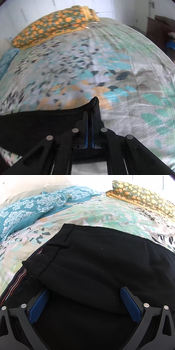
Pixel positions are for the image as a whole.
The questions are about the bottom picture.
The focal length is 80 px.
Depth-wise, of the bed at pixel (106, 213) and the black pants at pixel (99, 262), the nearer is the black pants.
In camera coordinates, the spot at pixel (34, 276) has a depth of 8.9 cm.
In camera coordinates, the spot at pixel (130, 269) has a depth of 11.9 cm.
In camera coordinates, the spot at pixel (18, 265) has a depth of 13.5 cm.
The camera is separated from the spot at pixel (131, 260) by 12.9 cm.
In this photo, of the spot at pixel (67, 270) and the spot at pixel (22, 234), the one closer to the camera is the spot at pixel (67, 270).
